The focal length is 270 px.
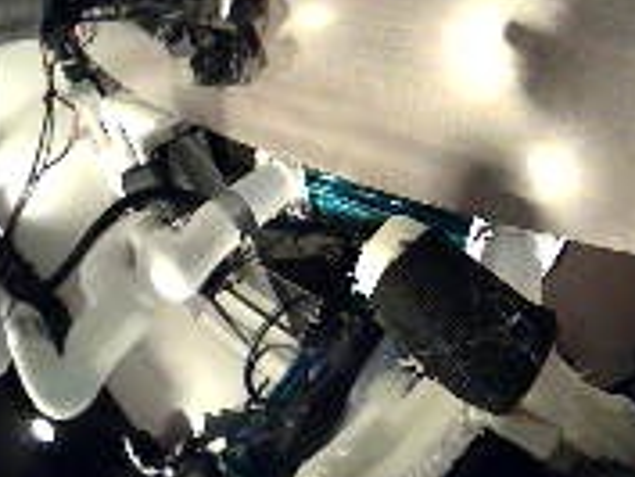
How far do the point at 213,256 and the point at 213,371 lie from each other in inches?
188.86

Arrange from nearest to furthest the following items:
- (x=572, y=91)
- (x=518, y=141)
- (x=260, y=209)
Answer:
1. (x=572, y=91)
2. (x=518, y=141)
3. (x=260, y=209)

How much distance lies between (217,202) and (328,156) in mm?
238

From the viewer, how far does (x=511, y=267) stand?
0.948ft

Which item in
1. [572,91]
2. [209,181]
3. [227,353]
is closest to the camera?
[572,91]

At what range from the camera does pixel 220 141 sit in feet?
6.663

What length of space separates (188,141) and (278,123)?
125.3cm

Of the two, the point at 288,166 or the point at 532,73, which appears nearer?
the point at 532,73

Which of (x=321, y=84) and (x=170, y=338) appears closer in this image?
(x=321, y=84)

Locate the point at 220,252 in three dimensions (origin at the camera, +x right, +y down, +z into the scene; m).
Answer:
(-0.162, 0.028, 0.461)

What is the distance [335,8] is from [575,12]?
0.209 metres

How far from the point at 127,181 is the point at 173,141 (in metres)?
0.363

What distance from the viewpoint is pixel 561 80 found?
12.4 centimetres

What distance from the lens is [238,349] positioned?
465.4 centimetres

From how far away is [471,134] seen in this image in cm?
20.2

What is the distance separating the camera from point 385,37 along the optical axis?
0.187 m

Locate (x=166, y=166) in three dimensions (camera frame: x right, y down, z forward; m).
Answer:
(-0.949, -0.388, 1.572)

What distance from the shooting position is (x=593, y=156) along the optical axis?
0.469ft

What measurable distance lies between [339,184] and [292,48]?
28.0 centimetres

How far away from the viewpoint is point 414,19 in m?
0.161

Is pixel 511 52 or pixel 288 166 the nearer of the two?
pixel 511 52

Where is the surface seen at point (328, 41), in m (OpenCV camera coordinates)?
(0.003, -0.192, 0.222)

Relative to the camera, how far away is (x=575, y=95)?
123 millimetres
